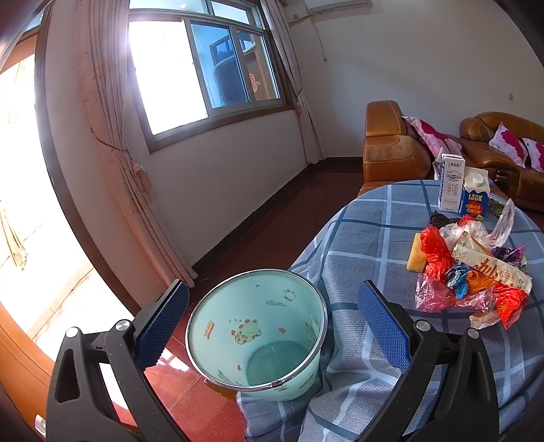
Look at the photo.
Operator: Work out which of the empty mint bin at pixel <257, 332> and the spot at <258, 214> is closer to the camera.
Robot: the empty mint bin at pixel <257, 332>
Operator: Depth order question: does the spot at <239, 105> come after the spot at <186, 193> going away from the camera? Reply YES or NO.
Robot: YES
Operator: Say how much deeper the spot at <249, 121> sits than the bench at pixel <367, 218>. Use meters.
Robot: 1.22m
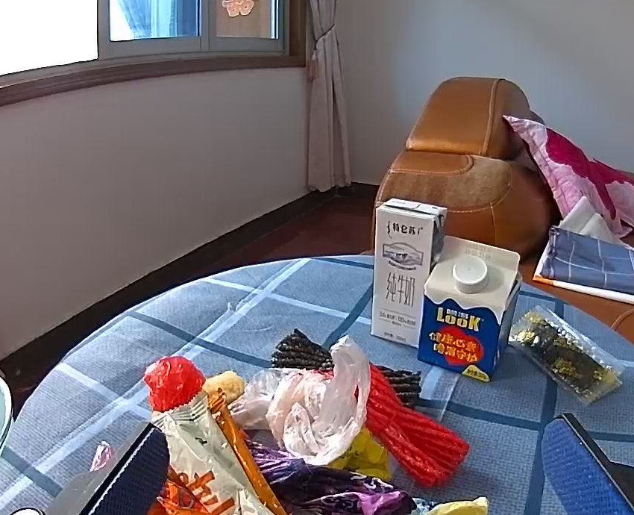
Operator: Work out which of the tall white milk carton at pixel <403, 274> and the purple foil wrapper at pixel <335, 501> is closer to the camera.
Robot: the purple foil wrapper
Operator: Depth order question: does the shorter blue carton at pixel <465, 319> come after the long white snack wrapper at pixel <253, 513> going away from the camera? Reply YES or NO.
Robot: YES
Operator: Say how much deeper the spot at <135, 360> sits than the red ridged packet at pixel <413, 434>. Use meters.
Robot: 0.11m
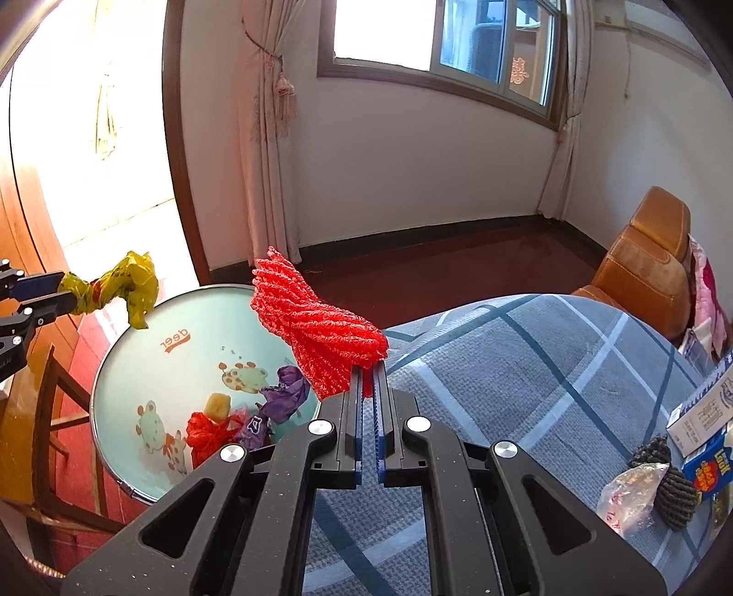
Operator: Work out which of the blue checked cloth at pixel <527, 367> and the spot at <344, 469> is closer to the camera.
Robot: the spot at <344, 469>
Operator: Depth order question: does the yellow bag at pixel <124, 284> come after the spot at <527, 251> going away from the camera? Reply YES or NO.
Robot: NO
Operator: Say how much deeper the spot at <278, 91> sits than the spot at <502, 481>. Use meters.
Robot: 0.63m
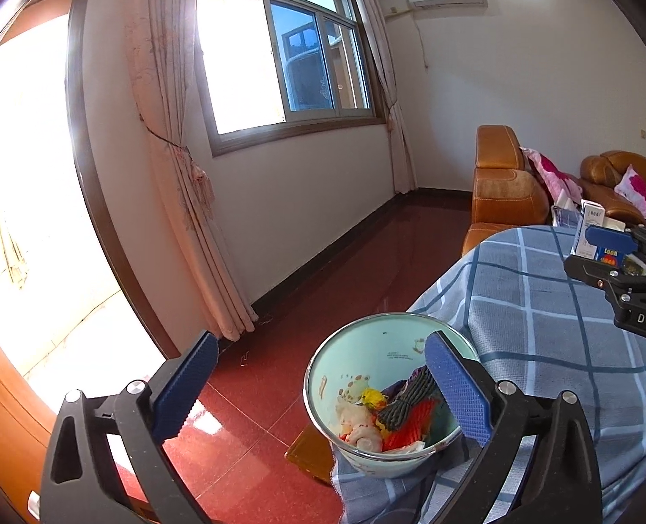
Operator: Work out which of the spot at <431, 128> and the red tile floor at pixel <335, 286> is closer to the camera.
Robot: the red tile floor at pixel <335, 286>
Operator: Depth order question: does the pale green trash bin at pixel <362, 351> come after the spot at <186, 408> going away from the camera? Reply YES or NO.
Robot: YES
